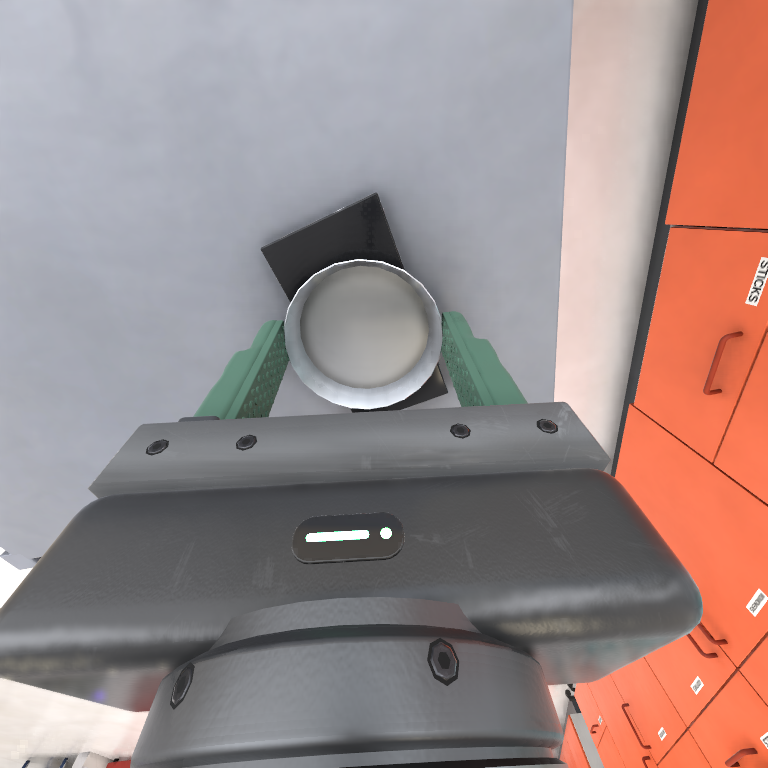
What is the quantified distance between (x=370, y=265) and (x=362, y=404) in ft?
0.244

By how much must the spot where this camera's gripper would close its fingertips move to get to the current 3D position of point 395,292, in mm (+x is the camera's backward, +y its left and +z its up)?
(4, -16, 20)

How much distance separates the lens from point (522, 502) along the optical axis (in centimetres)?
5.7

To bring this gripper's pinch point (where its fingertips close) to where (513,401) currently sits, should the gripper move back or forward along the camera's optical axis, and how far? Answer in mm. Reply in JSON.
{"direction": "back", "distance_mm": 62}

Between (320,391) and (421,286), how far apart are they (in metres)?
0.077

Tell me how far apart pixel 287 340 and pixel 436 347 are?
76 mm

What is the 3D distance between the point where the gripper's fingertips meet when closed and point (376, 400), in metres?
0.040

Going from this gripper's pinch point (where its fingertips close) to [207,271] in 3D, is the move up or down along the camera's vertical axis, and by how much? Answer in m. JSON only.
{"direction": "up", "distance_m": 0.034}

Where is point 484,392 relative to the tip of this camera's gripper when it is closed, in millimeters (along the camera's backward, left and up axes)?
(57, -44, -30)

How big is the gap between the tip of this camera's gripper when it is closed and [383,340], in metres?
0.013

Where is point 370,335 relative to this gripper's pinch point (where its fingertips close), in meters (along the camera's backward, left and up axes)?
(-0.007, -0.003, 0.000)

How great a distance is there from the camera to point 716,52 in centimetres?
64.4

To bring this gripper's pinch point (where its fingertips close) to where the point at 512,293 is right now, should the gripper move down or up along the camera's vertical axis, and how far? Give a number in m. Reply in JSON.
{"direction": "up", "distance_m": 0.025}

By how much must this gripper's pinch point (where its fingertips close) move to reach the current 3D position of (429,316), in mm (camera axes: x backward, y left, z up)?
(0, -34, 9)

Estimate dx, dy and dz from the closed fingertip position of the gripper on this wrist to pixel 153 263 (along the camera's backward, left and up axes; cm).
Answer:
(-0.1, 11.2, 3.7)

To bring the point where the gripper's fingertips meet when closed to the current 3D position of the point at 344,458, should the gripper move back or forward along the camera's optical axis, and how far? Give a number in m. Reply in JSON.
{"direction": "back", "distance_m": 0.094}

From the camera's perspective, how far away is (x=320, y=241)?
153 millimetres

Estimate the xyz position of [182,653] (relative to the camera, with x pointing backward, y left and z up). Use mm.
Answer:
(-44, 29, -38)

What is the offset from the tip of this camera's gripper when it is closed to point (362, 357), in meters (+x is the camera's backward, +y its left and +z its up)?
(-0.013, 0.002, -0.012)

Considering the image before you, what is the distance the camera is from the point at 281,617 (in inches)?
1.62
